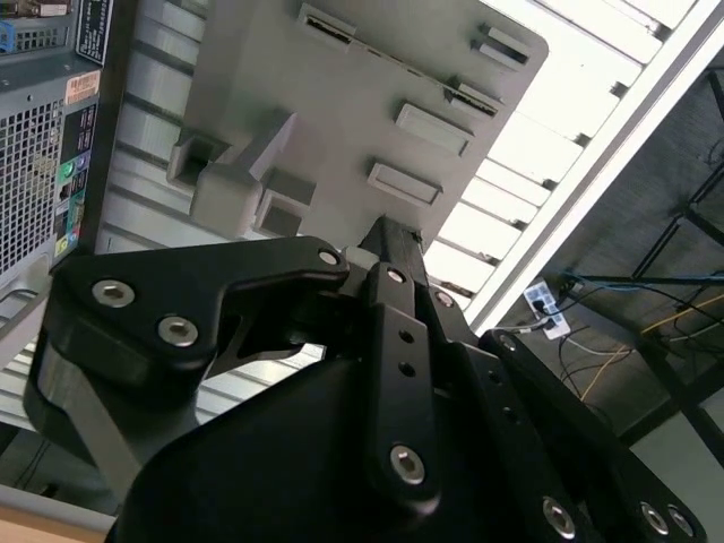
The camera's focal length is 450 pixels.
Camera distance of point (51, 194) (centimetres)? 30.7 cm
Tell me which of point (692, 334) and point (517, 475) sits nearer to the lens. Point (517, 475)
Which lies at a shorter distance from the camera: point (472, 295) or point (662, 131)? Point (472, 295)
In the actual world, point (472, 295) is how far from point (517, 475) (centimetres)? 35.4 cm
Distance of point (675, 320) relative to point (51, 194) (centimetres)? 160.8 cm
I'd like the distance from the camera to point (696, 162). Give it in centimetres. 115.5 cm
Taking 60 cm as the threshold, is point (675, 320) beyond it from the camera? Yep
